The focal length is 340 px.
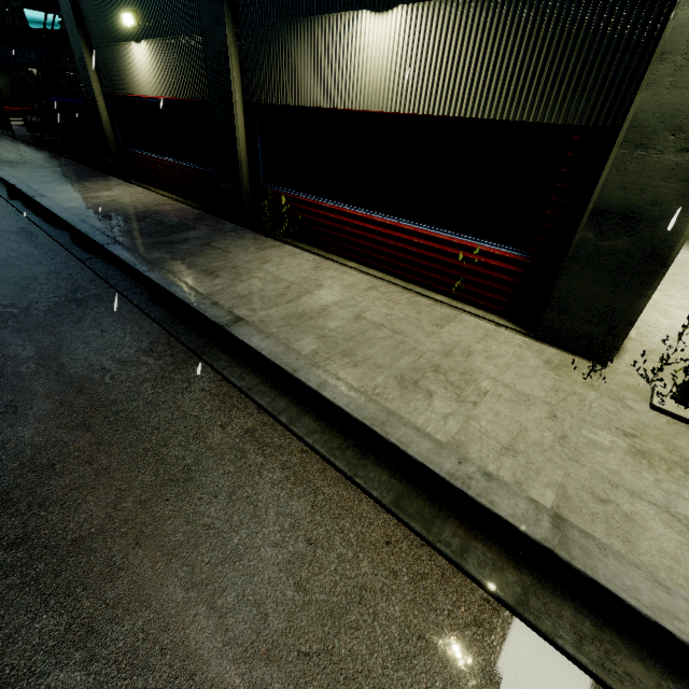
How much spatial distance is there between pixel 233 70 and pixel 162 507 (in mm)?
8161

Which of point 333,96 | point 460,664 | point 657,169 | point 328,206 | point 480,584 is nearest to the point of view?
point 460,664

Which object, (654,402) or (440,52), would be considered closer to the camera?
(654,402)

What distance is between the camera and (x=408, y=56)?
16.1ft

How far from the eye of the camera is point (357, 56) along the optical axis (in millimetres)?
5395

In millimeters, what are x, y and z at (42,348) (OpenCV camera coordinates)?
(-3773, 47, 4305)

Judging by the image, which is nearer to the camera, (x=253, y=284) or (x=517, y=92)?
(x=517, y=92)

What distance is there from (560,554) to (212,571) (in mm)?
2382

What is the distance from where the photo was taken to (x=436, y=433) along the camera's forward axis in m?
3.21

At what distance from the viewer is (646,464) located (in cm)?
306

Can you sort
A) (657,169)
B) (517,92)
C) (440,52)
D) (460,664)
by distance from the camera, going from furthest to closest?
(440,52) → (517,92) → (657,169) → (460,664)

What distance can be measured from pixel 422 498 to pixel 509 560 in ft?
2.35

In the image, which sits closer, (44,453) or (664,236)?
(44,453)

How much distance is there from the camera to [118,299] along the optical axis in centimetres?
545

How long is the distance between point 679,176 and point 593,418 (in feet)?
8.52

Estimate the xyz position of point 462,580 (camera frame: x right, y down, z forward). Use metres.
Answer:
(0.83, 1.67, 2.43)

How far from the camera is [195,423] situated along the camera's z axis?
3457 mm

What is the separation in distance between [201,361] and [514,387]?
12.2 ft

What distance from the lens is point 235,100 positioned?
7.31 meters

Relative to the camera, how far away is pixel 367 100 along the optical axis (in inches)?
219

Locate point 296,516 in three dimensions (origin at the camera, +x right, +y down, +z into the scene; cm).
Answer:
(-38, 136, 274)

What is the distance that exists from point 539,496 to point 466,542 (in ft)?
2.30

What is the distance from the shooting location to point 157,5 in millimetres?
8078
